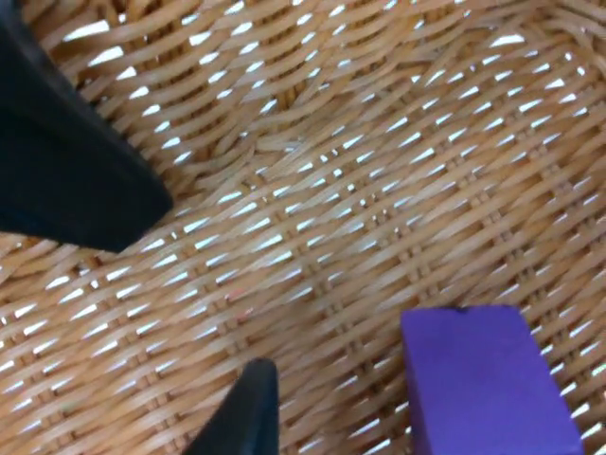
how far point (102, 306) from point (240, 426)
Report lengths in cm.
approx. 10.7 cm
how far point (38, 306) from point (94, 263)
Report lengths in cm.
approx. 2.1 cm
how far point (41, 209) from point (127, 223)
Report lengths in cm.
approx. 3.0 cm
